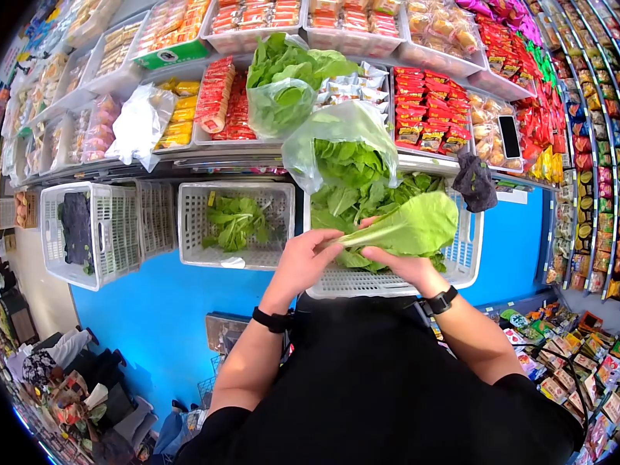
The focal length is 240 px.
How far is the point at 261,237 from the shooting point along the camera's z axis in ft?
3.92

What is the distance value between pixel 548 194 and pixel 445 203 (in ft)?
8.24

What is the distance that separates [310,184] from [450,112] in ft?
1.79

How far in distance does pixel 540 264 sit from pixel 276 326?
2798mm

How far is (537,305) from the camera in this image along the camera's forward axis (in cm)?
161.2

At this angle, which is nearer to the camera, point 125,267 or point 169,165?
point 125,267

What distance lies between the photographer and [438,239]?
334mm

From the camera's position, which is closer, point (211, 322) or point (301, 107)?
point (301, 107)

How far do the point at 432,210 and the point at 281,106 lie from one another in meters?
0.39

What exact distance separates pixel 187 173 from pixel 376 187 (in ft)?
3.30

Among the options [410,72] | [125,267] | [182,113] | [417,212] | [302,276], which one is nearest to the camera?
[417,212]

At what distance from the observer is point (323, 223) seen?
2.875 feet

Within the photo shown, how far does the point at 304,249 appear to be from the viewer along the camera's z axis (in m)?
0.41

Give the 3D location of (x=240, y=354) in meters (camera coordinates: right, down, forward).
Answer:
(-0.127, 0.217, 0.370)

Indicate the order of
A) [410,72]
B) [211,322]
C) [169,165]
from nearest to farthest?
1. [410,72]
2. [169,165]
3. [211,322]

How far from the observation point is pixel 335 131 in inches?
19.46

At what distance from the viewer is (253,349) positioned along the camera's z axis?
0.37 m

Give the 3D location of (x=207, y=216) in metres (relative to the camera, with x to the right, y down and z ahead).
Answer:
(-0.545, -0.080, 1.182)

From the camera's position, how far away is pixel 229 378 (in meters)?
0.35

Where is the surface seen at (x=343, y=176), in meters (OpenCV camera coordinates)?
(0.082, -0.139, 0.572)

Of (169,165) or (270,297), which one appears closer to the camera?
(270,297)

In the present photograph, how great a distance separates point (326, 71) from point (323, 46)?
0.712 ft

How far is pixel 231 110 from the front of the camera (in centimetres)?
66.8
